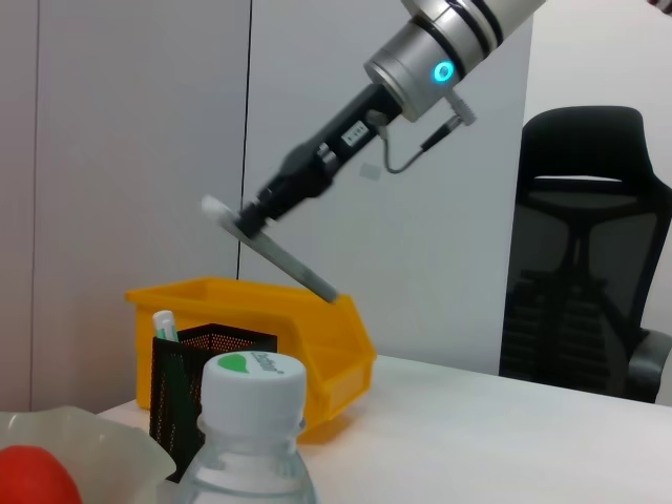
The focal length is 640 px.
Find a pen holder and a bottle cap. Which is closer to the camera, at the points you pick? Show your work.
Pen holder: at (179, 362), depth: about 47.8 cm
Bottle cap: at (253, 391), depth: about 18.4 cm
Depths: 18.4 < 47.8
Closer: bottle cap
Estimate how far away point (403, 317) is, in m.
0.92
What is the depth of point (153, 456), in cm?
41.7
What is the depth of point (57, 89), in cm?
60.7
